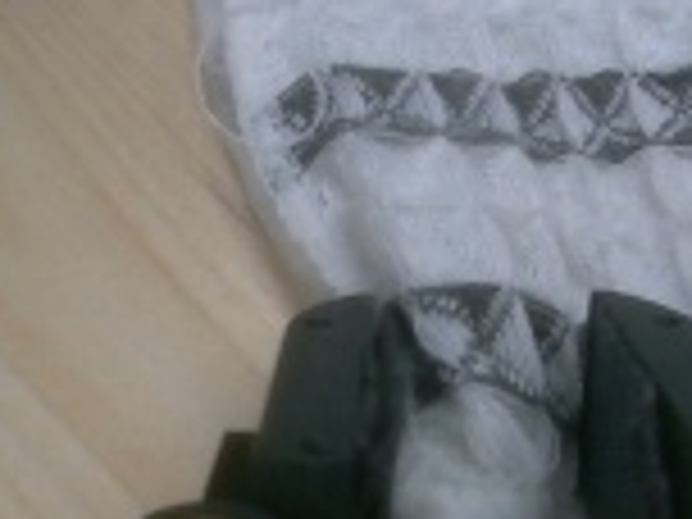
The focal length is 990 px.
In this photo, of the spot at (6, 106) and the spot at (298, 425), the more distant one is the spot at (6, 106).
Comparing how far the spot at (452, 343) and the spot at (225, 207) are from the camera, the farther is the spot at (225, 207).
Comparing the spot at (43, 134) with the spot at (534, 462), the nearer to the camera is the spot at (534, 462).
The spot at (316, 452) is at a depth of 7 centimetres.
